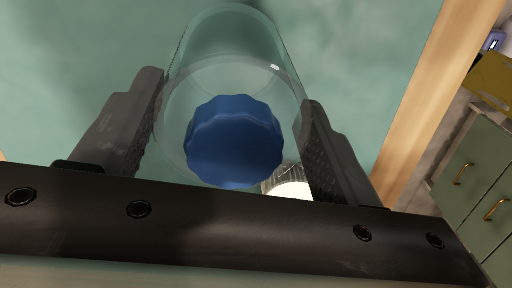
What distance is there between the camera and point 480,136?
120.4 cm

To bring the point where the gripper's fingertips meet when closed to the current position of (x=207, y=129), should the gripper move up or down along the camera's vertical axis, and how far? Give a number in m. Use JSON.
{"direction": "down", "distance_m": 0.017}

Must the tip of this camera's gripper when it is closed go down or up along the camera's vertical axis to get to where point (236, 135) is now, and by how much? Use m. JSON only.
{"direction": "down", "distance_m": 0.019}

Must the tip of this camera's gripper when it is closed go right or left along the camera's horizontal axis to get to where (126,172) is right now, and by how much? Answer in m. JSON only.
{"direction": "left", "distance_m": 0.028}

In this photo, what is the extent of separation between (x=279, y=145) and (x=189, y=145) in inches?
1.38

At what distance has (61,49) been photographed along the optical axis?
7.30 inches

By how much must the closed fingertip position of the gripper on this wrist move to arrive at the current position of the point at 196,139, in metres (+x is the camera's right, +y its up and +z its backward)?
(-0.011, -0.021, 0.042)

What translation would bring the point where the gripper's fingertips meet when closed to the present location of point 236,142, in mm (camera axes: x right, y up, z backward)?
(4, -22, 40)

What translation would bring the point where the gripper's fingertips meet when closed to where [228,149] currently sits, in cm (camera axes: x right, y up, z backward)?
(0.1, -2.5, 3.8)

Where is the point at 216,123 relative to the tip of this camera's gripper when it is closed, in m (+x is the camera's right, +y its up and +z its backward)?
(-0.003, -0.015, 0.046)

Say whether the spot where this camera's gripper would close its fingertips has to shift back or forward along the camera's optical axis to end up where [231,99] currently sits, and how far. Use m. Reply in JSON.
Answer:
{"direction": "back", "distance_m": 0.038}

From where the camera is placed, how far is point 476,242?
47.92 inches

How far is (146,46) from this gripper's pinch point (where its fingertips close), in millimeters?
82

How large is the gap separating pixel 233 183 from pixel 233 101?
0.036m

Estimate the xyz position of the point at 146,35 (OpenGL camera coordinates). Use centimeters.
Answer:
(-7.0, 7.0, -18.4)

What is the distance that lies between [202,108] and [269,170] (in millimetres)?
38

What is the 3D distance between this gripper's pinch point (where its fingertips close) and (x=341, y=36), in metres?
0.095

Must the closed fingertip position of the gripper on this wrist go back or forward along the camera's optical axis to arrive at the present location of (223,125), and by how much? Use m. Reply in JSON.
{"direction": "back", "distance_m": 0.045}

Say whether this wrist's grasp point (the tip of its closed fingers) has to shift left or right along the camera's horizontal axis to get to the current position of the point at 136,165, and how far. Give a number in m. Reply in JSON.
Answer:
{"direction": "left", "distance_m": 0.032}

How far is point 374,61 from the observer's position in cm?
20.6
